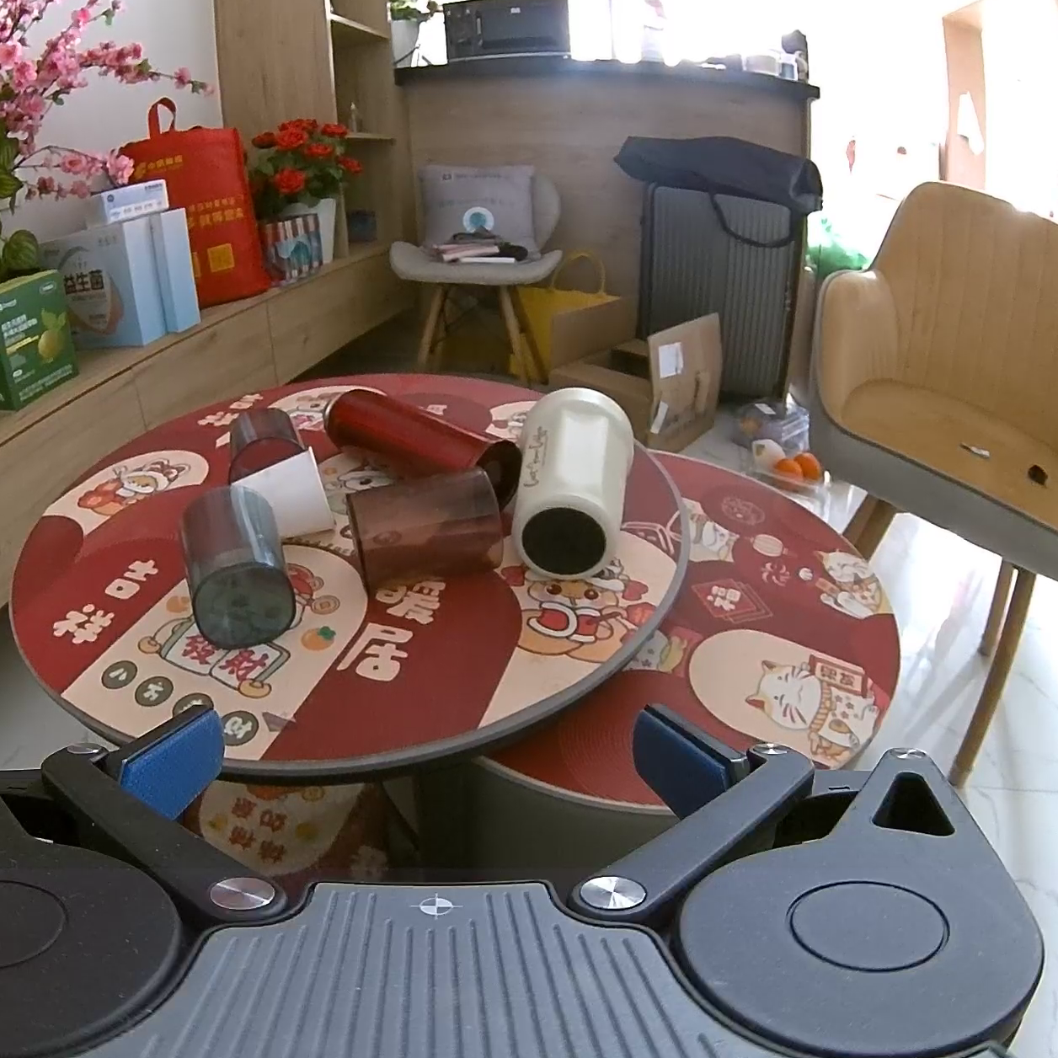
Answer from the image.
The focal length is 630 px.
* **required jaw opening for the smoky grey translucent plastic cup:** 5.7 centimeters
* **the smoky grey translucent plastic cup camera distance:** 33.2 centimeters
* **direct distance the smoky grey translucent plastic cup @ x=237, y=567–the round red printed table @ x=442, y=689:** 13.0 centimeters
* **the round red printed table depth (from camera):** 33.4 centimeters
